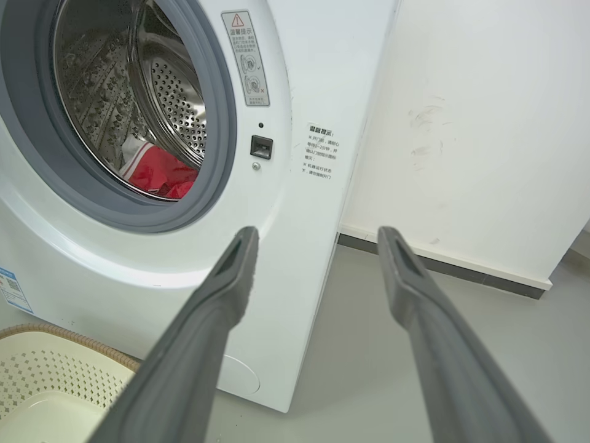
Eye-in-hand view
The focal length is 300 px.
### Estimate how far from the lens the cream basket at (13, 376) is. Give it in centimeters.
48.0

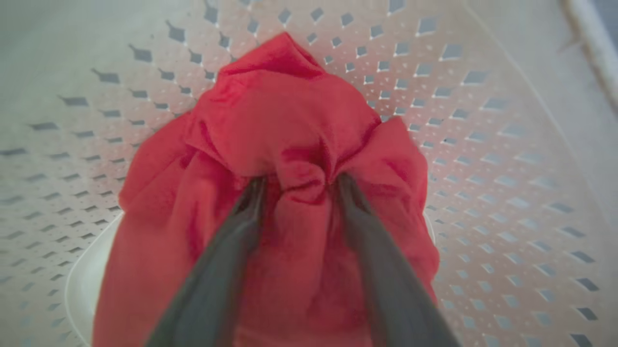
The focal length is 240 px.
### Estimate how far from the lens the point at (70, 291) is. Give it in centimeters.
15.7

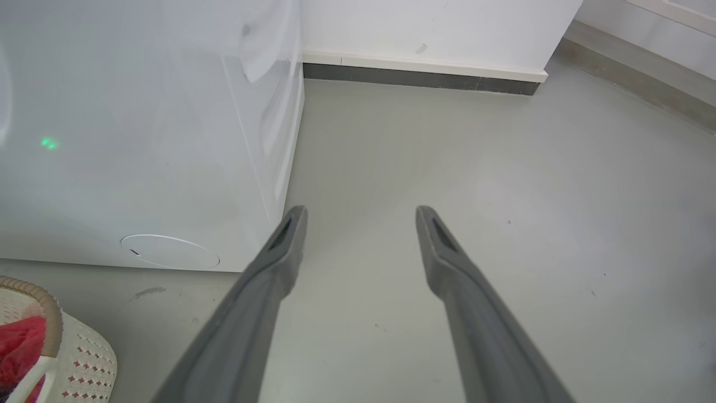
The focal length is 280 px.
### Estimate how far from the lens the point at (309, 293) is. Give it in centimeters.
42.2

